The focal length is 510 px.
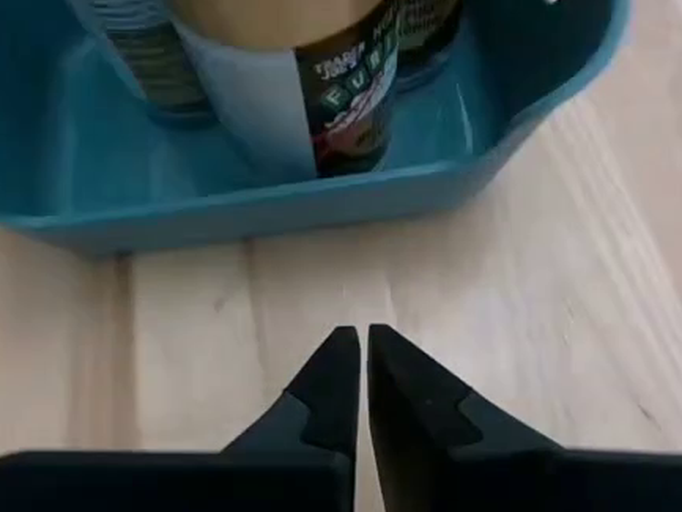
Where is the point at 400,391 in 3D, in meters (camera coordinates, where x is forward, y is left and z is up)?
(0.076, -0.009, -0.020)

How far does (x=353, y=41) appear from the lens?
0.416 feet

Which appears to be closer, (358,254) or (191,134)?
(358,254)

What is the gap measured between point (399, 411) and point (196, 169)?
0.160 metres

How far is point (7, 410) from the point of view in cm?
18.3

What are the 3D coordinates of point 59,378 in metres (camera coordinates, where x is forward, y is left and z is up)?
(0.186, 0.107, -0.046)

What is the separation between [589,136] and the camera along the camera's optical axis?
8.04 inches

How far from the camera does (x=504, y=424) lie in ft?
0.217

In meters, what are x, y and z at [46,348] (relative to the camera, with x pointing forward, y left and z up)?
(0.190, 0.114, -0.036)

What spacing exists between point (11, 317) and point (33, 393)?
3.4cm

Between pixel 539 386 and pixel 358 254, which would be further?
pixel 358 254

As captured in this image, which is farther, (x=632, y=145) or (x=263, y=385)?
(x=632, y=145)

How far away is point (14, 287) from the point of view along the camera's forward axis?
0.658ft

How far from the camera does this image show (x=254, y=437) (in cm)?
6.1

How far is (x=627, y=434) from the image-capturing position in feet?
0.546

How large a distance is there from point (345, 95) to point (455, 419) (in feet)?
0.331

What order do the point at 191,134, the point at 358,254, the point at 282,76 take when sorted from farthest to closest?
the point at 191,134 → the point at 358,254 → the point at 282,76

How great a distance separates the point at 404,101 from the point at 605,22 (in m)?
0.093

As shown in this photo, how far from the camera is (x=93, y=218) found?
0.152m

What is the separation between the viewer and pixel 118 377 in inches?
7.26

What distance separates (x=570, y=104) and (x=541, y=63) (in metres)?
0.050

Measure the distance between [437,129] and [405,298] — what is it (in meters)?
0.071

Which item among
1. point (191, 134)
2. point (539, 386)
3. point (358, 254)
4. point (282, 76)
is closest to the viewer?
point (282, 76)
